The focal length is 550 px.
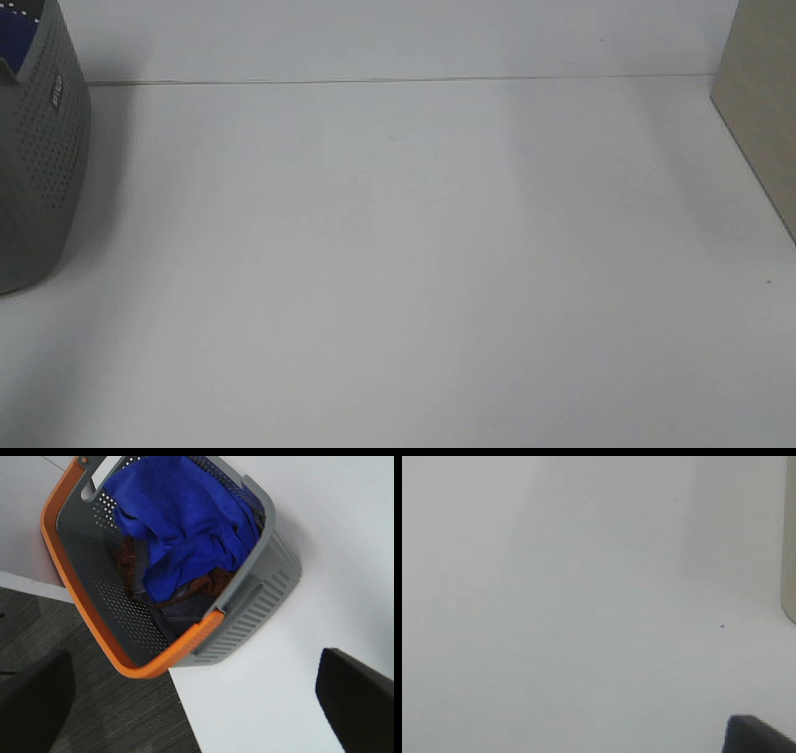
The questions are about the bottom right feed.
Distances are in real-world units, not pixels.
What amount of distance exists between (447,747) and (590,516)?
10.52 inches

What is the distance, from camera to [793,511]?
50.7 cm

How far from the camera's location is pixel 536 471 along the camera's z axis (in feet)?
1.90

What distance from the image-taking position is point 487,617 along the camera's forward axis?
447mm

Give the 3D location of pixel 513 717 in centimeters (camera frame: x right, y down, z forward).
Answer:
(-6.1, 8.1, 39.0)

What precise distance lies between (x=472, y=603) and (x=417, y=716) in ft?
0.36

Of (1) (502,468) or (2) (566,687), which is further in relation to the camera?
(1) (502,468)

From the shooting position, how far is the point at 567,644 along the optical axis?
17.15 inches

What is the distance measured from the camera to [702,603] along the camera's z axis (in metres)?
0.47

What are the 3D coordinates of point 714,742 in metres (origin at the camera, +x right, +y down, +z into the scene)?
(0.079, 0.095, 0.390)

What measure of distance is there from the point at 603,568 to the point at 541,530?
0.08m

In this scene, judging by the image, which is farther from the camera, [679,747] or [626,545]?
[626,545]

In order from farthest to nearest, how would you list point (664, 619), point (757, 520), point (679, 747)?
point (757, 520)
point (664, 619)
point (679, 747)

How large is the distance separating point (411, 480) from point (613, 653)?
29.1 cm

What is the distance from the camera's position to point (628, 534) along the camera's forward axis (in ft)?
1.73

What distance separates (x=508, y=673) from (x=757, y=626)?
0.672ft

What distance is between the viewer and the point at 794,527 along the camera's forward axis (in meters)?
0.48

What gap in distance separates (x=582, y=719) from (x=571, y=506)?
0.24 meters

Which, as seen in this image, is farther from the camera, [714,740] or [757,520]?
[757,520]

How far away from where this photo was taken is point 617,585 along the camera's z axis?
48.2 cm

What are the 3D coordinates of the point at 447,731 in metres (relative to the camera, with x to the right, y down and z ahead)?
(-0.106, 0.089, 0.378)

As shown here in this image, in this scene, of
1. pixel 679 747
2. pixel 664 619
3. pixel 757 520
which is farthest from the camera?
pixel 757 520

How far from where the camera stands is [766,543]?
1.736 feet
